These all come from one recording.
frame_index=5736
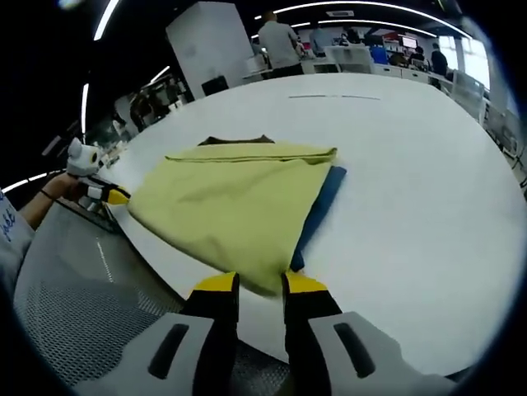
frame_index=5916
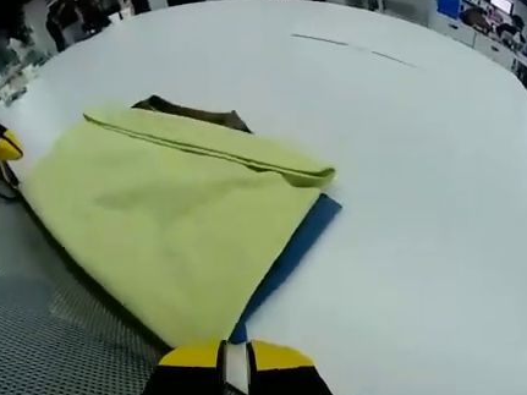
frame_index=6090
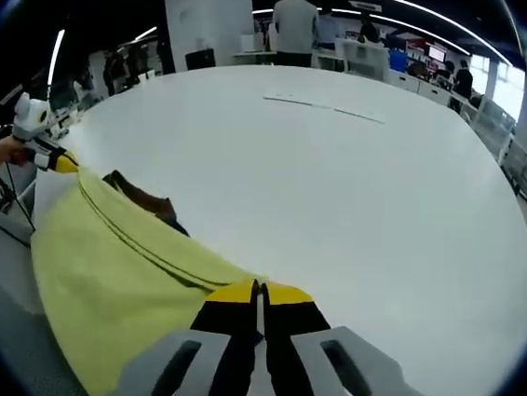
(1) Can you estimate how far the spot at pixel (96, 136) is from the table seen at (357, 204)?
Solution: 27.6 inches
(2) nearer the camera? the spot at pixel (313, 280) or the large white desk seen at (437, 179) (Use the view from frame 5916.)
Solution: the spot at pixel (313, 280)
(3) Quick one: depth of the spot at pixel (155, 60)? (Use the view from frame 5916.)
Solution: 18.9 inches
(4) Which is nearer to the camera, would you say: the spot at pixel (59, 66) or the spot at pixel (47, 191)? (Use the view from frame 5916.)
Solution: the spot at pixel (47, 191)
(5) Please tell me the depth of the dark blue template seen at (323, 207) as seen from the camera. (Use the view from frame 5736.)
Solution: 6.3 inches
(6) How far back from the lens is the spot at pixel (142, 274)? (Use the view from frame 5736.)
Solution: 6.6 inches
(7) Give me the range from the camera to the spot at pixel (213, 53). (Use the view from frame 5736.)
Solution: 80.9 inches
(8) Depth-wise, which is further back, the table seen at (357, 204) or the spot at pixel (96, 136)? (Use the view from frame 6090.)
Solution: the spot at pixel (96, 136)
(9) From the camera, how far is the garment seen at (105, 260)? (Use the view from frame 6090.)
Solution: 5.4 inches
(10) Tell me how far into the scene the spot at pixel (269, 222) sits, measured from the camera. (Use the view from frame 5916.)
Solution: 7.2 inches
